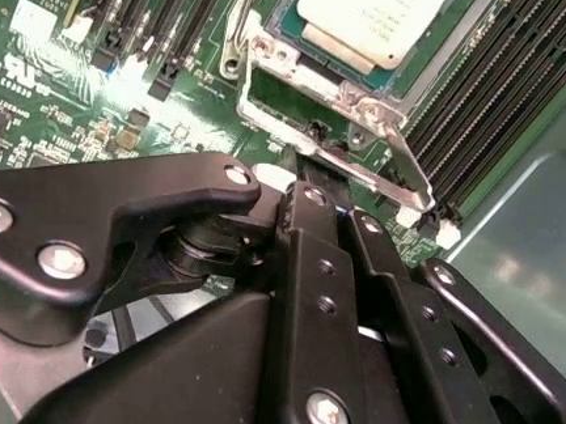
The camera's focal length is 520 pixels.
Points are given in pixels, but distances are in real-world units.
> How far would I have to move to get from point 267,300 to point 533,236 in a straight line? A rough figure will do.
14 centimeters
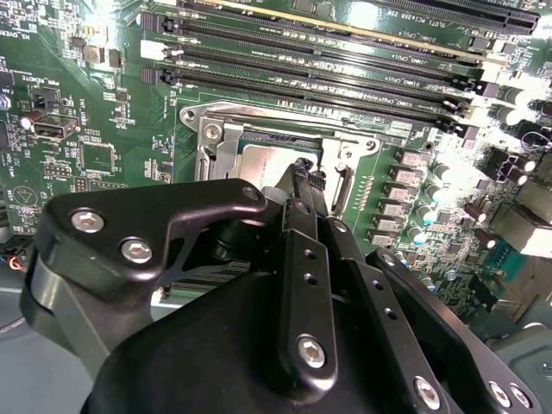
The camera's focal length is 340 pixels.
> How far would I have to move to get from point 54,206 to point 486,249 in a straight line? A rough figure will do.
24 centimeters
